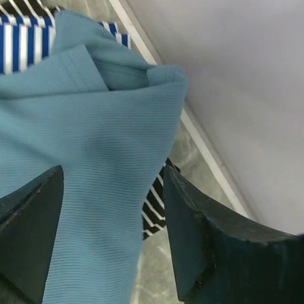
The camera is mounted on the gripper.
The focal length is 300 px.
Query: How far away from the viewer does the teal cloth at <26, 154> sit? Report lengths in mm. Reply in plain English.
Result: About 181 millimeters from the camera.
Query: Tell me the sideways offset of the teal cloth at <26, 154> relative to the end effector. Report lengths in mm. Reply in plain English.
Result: Something like 53 millimeters to the left.
